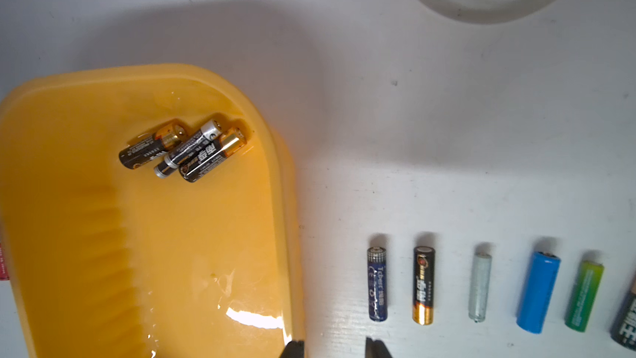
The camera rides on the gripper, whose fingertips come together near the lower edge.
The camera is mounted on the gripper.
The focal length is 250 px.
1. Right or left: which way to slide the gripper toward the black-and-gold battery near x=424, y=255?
Right.
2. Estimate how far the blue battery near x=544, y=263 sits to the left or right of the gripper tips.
Right 13.3 centimetres.
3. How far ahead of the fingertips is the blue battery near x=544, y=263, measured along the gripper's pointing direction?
~6.4 centimetres.
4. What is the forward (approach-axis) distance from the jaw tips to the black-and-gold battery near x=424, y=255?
~7.3 centimetres.
